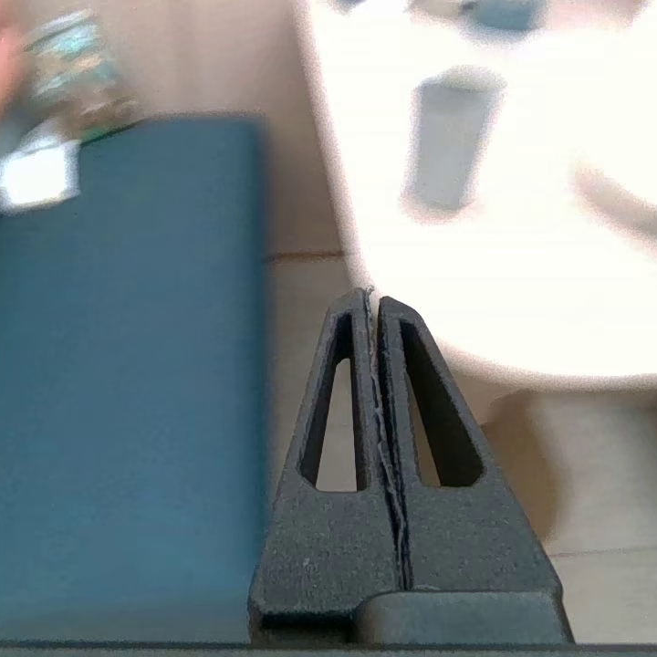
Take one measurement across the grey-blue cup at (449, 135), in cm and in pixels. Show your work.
Physical size ≈ 6.2 cm
Endpoints: (415, 125), (481, 146)
Size in the image = √((481 - 415)² + (146 - 125)²) = 69 px
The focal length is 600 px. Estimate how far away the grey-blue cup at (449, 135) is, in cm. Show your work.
Distance = focal length · physical size / size in the image = 600 · 6.2 / 69 = 53.9 cm
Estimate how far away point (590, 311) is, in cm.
46.3
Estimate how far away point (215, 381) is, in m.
0.764
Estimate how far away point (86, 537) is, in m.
0.600
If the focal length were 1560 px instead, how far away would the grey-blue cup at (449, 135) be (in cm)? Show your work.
Distance = focal length · physical size / size in the image = 1560 · 6.2 / 69 = 140.2 cm
